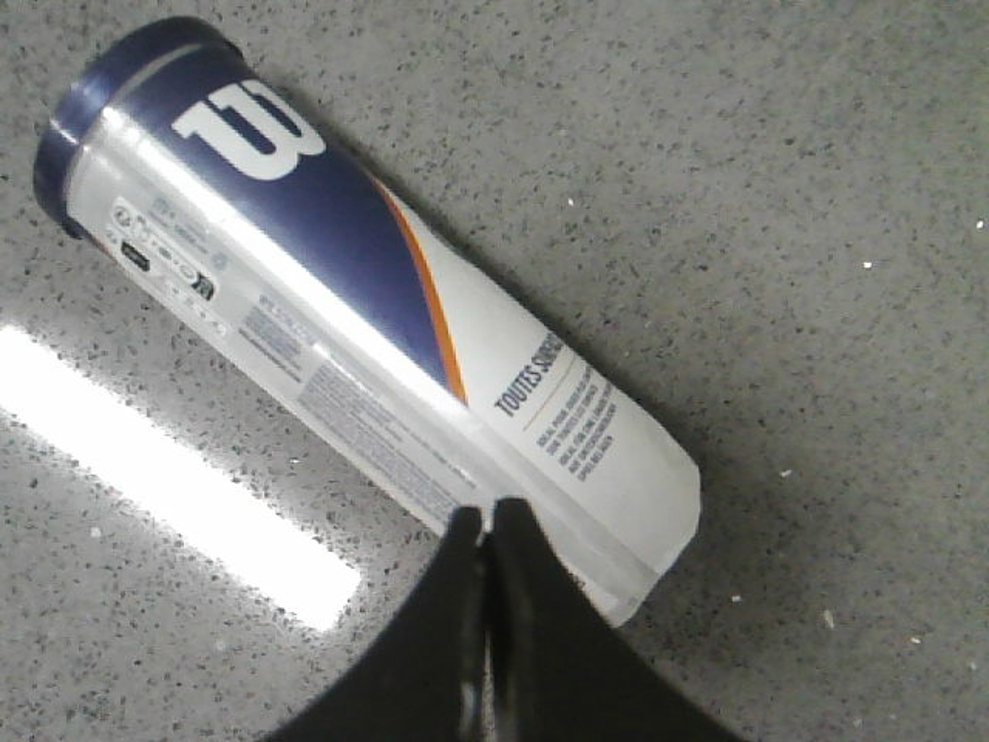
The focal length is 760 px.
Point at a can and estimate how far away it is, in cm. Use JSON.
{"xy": [173, 161], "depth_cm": 20.8}
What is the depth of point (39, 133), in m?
0.273
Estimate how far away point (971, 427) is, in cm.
30.9
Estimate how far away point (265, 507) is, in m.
0.272
